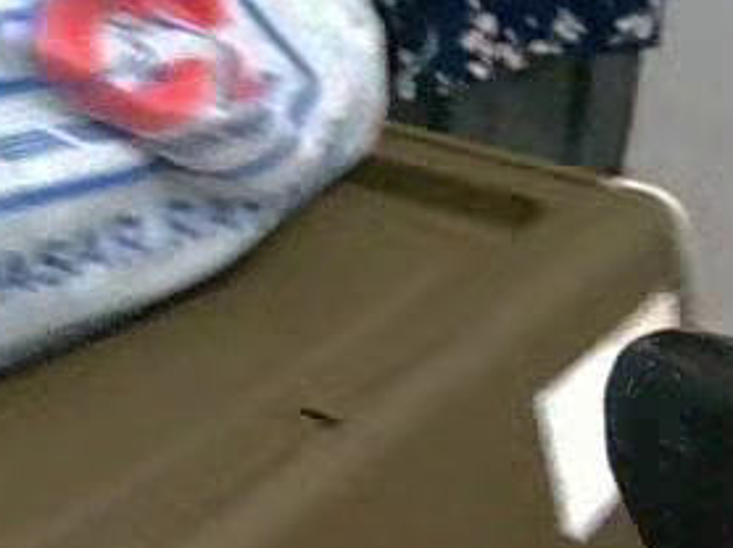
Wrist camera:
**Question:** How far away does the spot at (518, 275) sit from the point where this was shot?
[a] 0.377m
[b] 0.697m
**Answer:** a

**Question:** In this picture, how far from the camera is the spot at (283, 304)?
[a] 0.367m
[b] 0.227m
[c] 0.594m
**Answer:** a

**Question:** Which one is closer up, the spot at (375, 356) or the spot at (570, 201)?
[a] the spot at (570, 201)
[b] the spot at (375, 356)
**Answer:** b

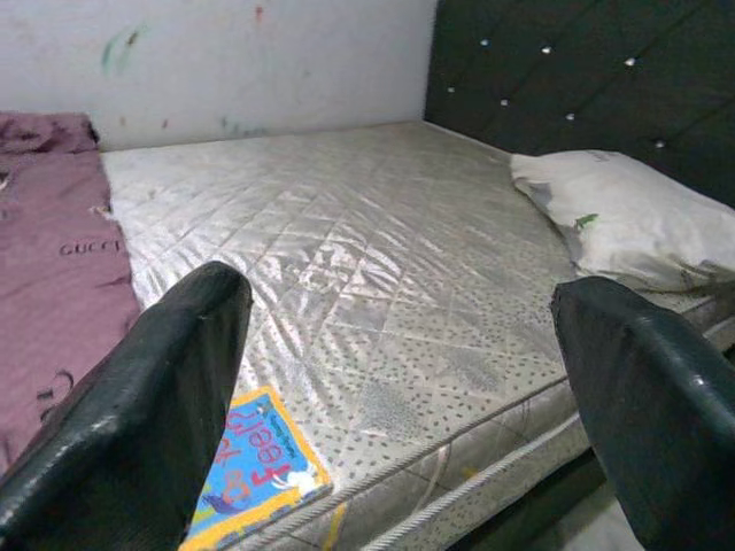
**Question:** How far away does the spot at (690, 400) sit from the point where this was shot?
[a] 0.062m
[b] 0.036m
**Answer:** a

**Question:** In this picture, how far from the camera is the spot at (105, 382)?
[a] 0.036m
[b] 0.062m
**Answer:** b

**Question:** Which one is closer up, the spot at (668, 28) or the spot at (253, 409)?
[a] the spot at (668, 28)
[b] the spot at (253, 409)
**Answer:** b

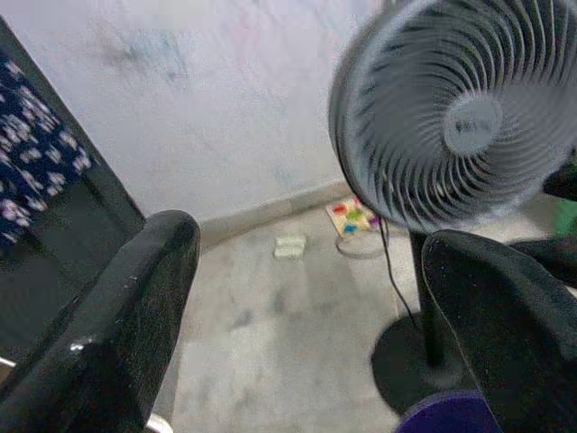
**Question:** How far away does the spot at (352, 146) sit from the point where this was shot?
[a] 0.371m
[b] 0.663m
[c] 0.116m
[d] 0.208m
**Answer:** a

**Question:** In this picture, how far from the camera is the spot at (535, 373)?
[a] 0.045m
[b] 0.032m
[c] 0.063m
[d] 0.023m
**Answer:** c

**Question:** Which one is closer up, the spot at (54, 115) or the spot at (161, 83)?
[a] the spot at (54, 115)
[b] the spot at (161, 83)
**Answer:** a

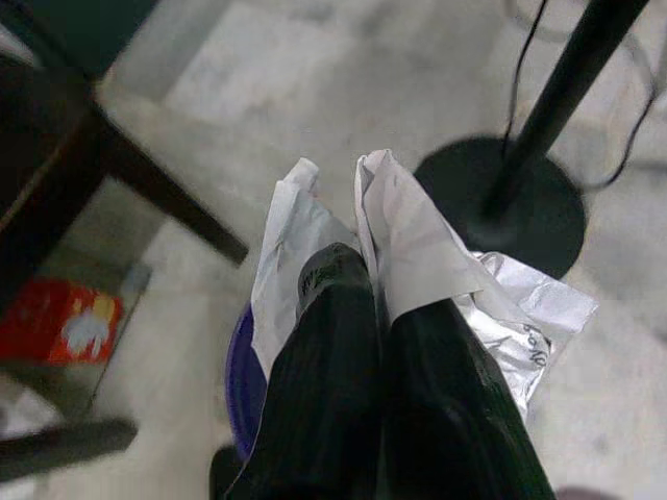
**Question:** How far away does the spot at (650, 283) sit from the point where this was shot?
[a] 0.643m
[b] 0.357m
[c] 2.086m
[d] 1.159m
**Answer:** a

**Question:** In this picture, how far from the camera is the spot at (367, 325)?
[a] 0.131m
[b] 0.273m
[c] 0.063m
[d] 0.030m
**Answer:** c

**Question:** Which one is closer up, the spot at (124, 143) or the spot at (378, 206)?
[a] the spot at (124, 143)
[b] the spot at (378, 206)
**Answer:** b

